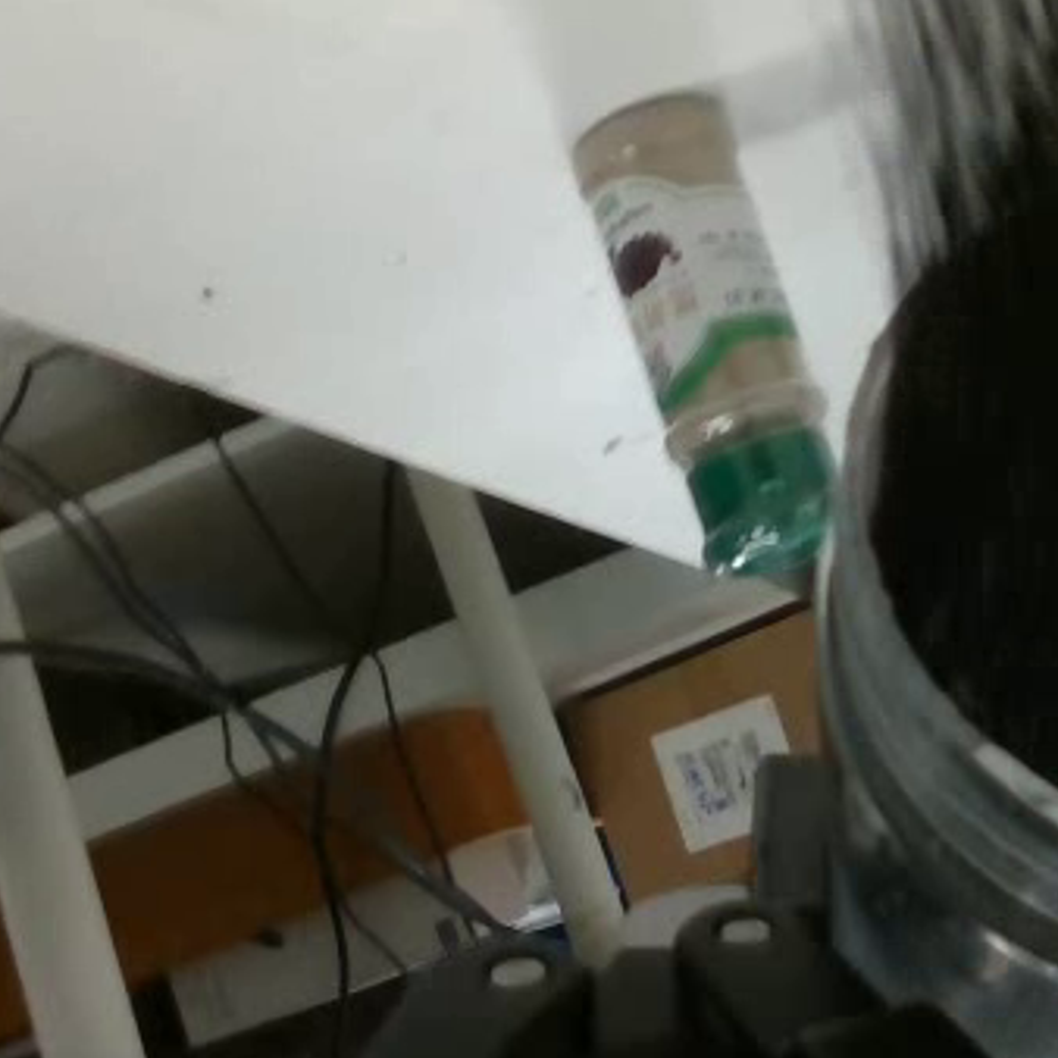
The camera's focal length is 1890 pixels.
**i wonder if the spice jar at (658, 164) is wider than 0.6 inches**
yes

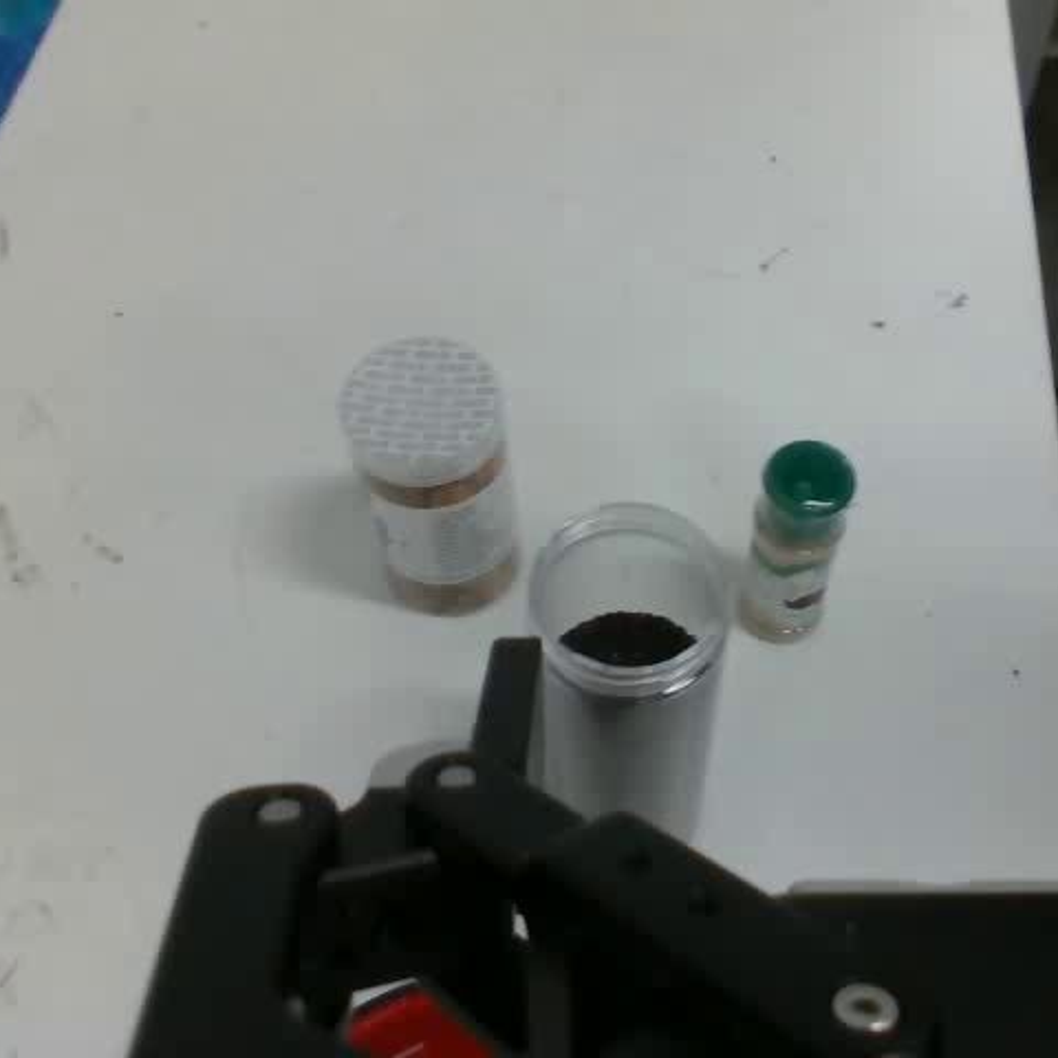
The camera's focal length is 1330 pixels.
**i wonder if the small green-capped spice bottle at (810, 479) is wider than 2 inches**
no

